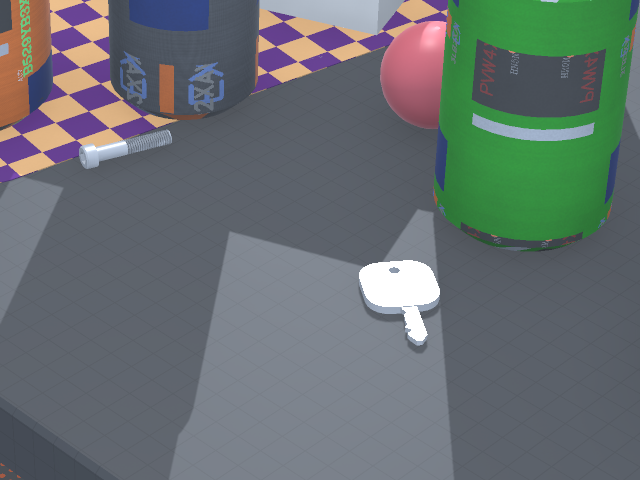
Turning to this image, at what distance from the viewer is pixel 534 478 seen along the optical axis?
68.8 cm

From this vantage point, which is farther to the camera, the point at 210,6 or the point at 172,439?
the point at 210,6

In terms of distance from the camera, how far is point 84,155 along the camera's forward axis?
82.2 cm

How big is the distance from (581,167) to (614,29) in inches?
2.16

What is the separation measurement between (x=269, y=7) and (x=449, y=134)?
0.180m

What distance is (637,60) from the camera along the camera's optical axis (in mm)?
910

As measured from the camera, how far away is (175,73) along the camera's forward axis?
0.838 m

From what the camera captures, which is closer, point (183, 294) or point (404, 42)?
point (183, 294)

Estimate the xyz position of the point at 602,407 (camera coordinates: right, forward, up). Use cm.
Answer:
(9.5, 71.8, -5.6)

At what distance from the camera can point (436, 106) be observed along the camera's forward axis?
0.835 m

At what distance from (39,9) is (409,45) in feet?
0.474

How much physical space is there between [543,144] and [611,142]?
0.031 m

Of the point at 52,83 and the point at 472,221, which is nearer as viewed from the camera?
the point at 472,221

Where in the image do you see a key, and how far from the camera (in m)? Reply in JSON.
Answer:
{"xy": [401, 292], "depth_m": 0.763}

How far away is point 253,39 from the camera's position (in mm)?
852

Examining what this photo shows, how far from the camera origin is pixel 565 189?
0.771 metres

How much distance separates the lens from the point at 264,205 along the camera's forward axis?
0.811m

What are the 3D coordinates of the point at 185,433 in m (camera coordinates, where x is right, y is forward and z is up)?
(-0.044, 0.700, -0.063)
